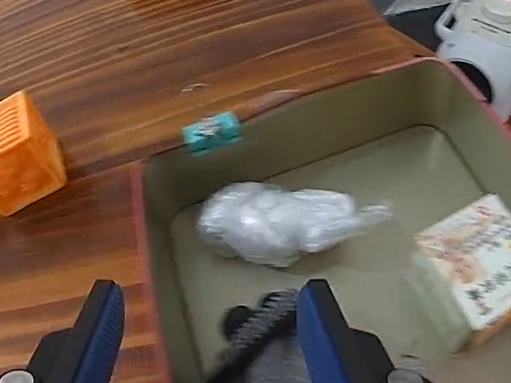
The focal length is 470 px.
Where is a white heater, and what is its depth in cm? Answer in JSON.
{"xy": [501, 33], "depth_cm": 42.5}
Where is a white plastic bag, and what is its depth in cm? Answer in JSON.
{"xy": [280, 220], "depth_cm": 20.9}
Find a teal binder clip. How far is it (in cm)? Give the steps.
Pixel: (213, 133)
Opposite edges: (184, 142), (240, 123)
Span in pixels = sqrt((240 - 184)^2 + (142 - 123)^2) = 59 px
True span ≈ 2.9 cm
Depth = focal length * true span / span in pixels = 470 * 2.9 / 59 = 23.1 cm
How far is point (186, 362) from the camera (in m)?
0.194
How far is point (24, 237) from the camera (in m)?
0.295
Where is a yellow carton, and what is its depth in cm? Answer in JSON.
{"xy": [486, 262], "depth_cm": 16.5}
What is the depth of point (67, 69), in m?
0.396
